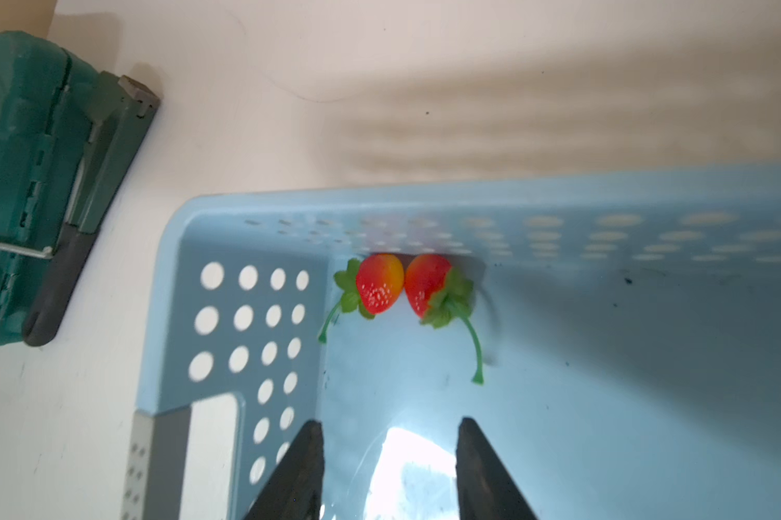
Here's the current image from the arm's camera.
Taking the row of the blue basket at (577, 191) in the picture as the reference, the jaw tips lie below it.
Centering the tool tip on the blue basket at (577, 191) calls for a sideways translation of 0.041 metres to the right.
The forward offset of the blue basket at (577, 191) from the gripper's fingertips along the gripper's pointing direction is 0.006 metres.
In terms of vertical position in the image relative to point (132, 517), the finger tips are further up.
